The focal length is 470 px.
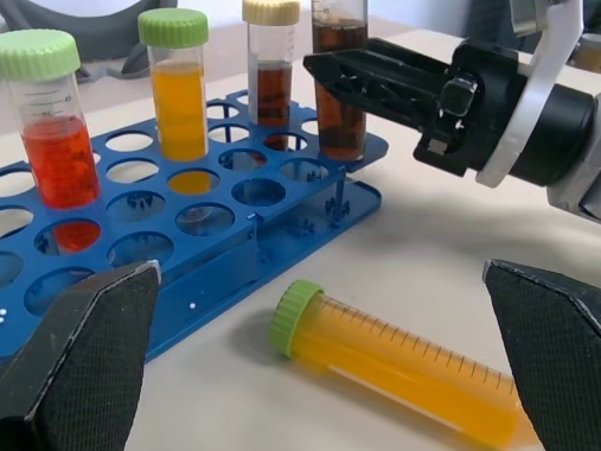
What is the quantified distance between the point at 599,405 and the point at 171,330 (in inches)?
6.96

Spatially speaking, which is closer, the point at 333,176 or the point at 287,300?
the point at 287,300

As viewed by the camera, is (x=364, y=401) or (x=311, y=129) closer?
(x=364, y=401)

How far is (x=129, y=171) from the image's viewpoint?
0.934 ft

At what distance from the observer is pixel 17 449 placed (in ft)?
0.177

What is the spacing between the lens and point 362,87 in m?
0.241

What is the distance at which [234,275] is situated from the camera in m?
0.230

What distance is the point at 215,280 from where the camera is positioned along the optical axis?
22.0cm

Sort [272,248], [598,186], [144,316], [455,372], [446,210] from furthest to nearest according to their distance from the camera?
[446,210]
[272,248]
[598,186]
[455,372]
[144,316]

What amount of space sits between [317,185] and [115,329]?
0.185 m

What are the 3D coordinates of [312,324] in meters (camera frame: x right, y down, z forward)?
(0.005, 0.043, 0.203)

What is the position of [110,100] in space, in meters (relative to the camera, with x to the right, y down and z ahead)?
(-0.181, -0.120, 0.442)

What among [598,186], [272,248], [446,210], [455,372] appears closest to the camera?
[455,372]

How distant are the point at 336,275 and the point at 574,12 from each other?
161 millimetres

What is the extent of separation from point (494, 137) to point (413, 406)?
0.422 feet

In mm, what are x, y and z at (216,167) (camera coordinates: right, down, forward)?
(-48, -32, 263)

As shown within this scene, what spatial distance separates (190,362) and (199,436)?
38 mm

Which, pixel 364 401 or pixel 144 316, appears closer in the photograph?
pixel 144 316

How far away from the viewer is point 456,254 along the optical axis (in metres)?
0.282

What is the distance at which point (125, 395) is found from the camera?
0.079m

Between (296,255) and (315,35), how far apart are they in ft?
0.392

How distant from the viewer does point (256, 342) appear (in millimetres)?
222

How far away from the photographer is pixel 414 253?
11.14 inches
